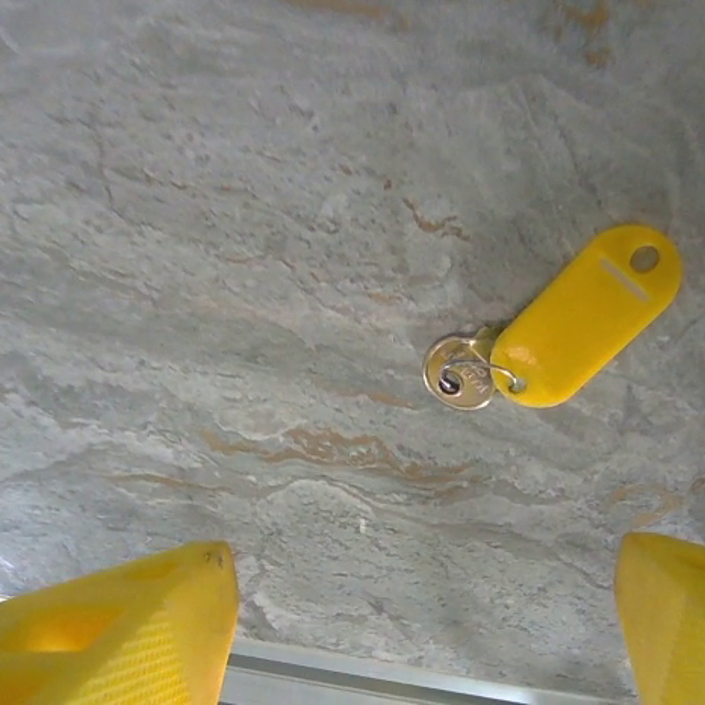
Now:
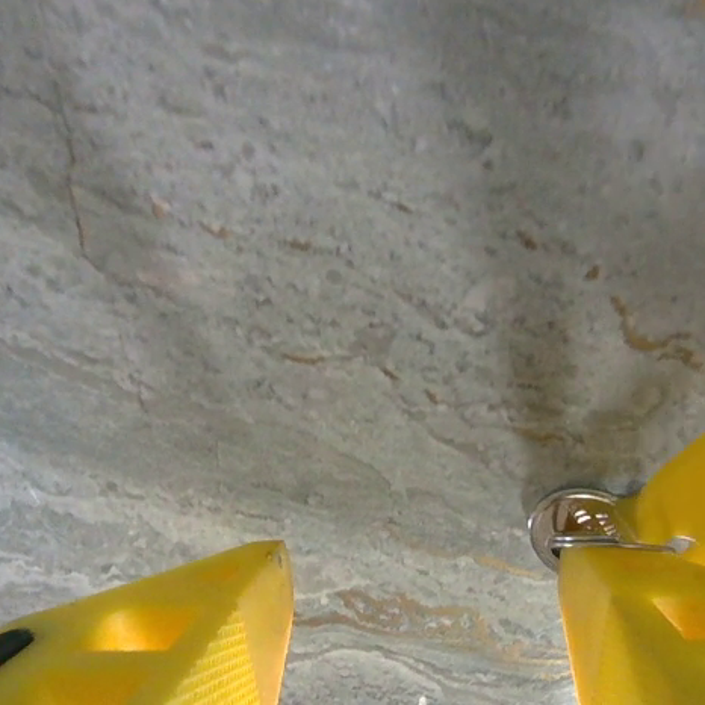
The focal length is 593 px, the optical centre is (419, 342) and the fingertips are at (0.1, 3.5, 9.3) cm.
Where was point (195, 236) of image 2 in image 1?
[169, 190]
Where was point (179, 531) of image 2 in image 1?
[185, 392]
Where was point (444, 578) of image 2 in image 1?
[352, 413]
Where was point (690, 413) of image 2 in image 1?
[473, 271]
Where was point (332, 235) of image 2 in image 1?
[241, 180]
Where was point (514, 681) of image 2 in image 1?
[419, 499]
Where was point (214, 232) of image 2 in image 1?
[179, 186]
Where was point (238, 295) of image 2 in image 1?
[197, 223]
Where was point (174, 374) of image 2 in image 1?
[168, 279]
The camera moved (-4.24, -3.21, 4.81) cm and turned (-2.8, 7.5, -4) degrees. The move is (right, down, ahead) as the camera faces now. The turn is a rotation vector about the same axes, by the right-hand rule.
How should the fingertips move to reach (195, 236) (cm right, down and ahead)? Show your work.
Same point in image 1: (169, 190)
Lens distortion: small
With the camera's turn undone = (169, 190) rotated by (2.8, -7.5, 4) degrees = (81, 126)
Parallax in x = 81 - 195 = -114 px
Pixels from centre = 81 - 419 = -338 px
Depth = (focal length · move right - pixels from centre · move ahead) / parallax = (593 · (-4.24) - (-338) · 4.81) / (-114) = (-2514.32 - (-1625.78)) / (-114) = -888.54 / (-114) = 7.8 cm
Right of the camera = (x - centre x) · depth / focal length = (195 - 419) · 7.8 / 593 = -2.9 cm
Down from the camera = (y - centre y) · depth / focal length = (236 - 342) · 7.8 / 593 = -1.4 cm
Offset = (right, down, depth) - fingertips = (-2.9, -1.4, 7.8) - (0.1, 3.5, 9.3) = (-3.0, -4.9, -1.5) cm
If I closed now, would that point be between the fingertips? no
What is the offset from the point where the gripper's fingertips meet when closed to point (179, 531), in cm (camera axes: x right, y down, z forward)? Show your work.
Same point in image 1: (185, 392)
Lens distortion: small
With the camera's turn undone = (185, 392) rotated by (2.8, -7.5, 4) degrees = (88, 345)
Parallax in y = 345 - 531 = -186 px
Pixels from centre = 345 - 342 = 3 px
Depth = (focal length · move down - pixels from centre · move ahead) / parallax = (593 · (-3.21) - 3 · 4.81) / (-186) = (-1903.53 - 14.43) / (-186) = -1917.96 / (-186) = 10.3 cm
Right of the camera = (x - centre x) · depth / focal length = (179 - 419) · 10.3 / 593 = -4.2 cm
Down from the camera = (y - centre y) · depth / focal length = (531 - 342) · 10.3 / 593 = 3.3 cm
Offset = (right, down, depth) - fingertips = (-4.2, 3.3, 10.3) - (0.1, 3.5, 9.3) = (-4.3, -0.2, 1.0) cm
If I closed now, would that point be between the fingertips? maybe
